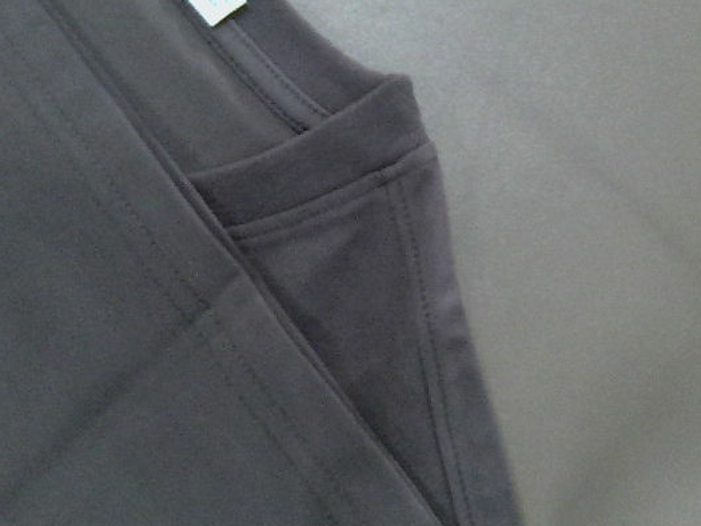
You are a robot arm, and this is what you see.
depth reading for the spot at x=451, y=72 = 16.2 cm.
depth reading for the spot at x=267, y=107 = 16.6 cm.
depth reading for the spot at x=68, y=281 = 17.0 cm.
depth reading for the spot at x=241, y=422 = 16.1 cm.
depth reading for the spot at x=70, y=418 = 16.8 cm.
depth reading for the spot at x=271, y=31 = 16.7 cm.
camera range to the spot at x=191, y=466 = 16.2 cm.
